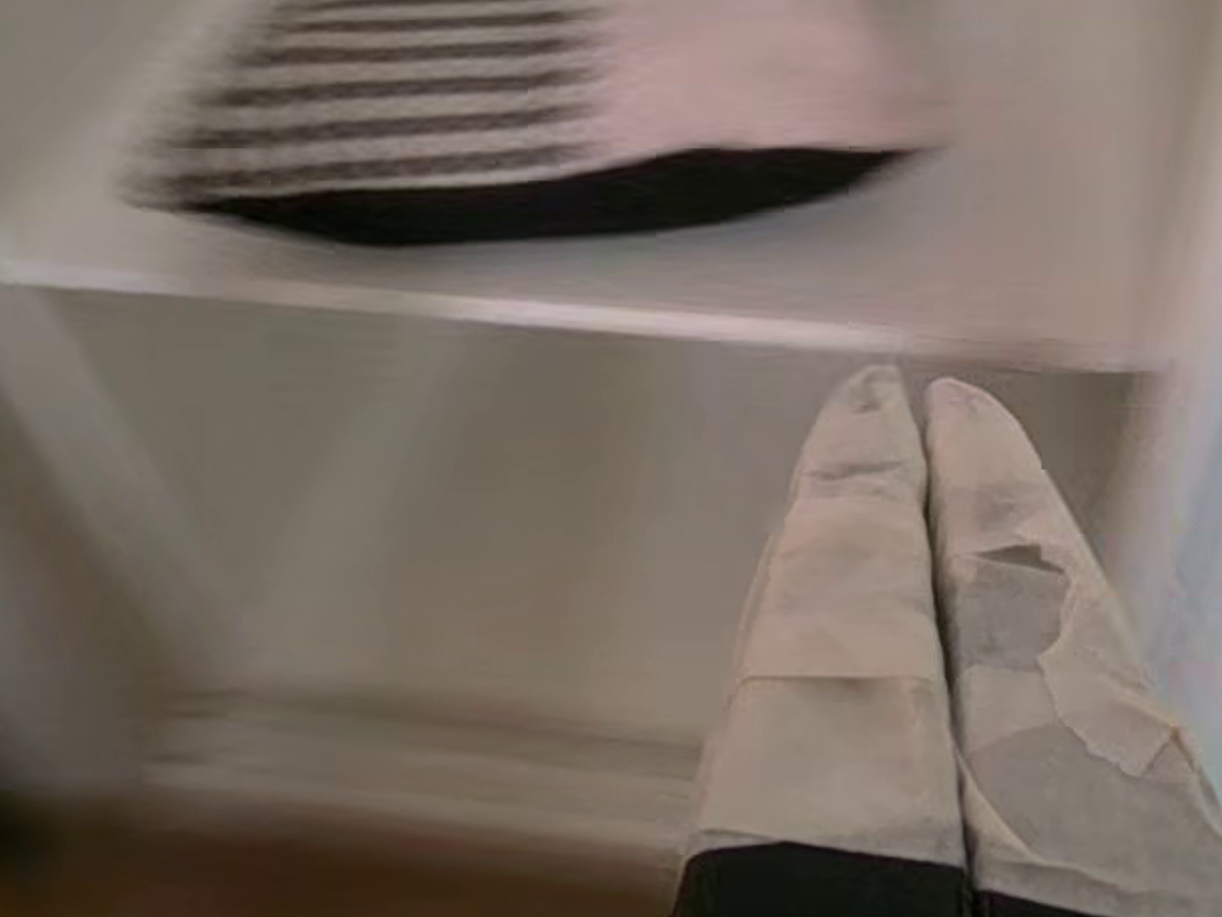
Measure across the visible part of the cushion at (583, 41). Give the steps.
Real size ≈ 38.3 cm
Edges: (214, 62), (891, 24)
Apparent size = √((891 − 214)² + (62 − 24)²) = 678 px
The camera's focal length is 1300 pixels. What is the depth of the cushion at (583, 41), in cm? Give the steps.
Depth = focal length × real size / apparent size = 1300 × 38.3 / 678 = 73.4 cm
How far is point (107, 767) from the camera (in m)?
1.01
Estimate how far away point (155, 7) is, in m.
0.89
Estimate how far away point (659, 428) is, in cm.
128.6
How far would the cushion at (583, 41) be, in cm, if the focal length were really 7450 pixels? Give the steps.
Depth = focal length × real size / apparent size = 7450 × 38.3 / 678 = 420.8 cm
